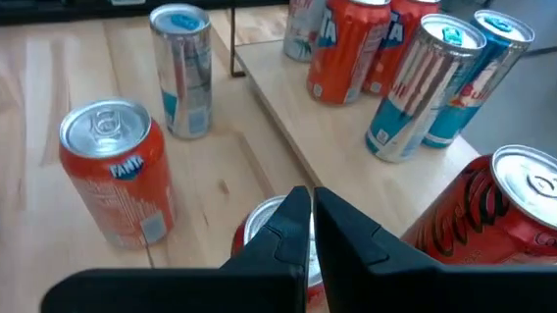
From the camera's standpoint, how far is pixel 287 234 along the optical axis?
0.231 feet

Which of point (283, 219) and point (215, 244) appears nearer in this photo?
point (283, 219)

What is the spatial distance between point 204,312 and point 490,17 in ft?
1.109

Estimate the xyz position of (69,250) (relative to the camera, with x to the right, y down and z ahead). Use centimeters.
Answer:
(-17.6, 7.9, 27.3)

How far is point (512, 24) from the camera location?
0.876 ft

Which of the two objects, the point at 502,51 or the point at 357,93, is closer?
the point at 502,51

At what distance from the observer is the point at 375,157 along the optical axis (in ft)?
1.072

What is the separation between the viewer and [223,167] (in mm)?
350

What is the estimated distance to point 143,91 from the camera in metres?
0.410

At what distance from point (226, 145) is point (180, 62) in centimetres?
11.3

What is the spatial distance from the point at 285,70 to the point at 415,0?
166mm

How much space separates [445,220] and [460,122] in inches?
6.46

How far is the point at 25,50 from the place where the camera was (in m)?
0.431

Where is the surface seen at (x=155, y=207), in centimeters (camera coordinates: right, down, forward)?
(-9.4, 3.9, 24.8)

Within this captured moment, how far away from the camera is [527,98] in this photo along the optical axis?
205.6cm

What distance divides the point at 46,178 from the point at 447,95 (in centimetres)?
37.8

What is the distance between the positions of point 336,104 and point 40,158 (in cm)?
31.8

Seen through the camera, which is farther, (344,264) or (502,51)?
(502,51)

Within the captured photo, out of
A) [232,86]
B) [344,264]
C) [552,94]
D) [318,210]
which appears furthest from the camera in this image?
[552,94]

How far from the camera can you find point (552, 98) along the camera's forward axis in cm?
209.4

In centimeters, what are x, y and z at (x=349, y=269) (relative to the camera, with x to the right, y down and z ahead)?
(1.5, 2.4, 6.7)

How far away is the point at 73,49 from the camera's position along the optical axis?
0.446 meters

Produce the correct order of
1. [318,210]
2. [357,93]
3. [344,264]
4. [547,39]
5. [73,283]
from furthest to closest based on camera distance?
1. [547,39]
2. [357,93]
3. [318,210]
4. [344,264]
5. [73,283]
